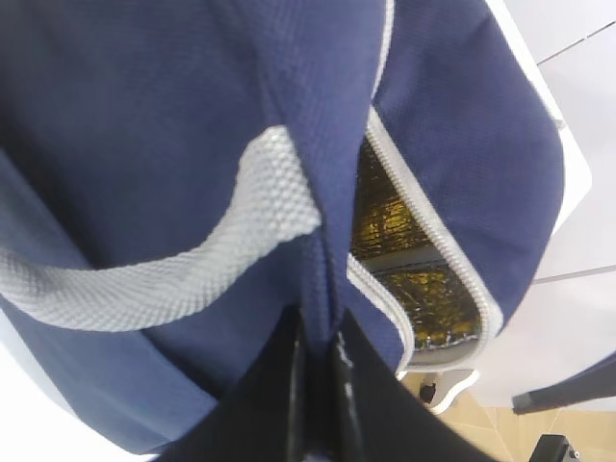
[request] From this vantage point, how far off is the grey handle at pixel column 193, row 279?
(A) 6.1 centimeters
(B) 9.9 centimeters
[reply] (B) 9.9 centimeters
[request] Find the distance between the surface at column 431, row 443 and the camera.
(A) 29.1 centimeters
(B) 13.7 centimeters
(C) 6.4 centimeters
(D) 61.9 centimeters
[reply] (C) 6.4 centimeters
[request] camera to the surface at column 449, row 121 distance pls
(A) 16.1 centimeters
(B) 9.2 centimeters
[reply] (A) 16.1 centimeters
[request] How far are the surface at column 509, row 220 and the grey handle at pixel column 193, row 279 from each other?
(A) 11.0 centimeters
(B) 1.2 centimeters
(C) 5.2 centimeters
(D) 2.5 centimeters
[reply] (A) 11.0 centimeters
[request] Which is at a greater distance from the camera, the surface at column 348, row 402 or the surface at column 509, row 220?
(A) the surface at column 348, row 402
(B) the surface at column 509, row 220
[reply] (B) the surface at column 509, row 220
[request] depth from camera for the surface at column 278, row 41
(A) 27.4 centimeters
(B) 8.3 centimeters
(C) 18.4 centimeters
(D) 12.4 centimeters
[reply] (B) 8.3 centimeters
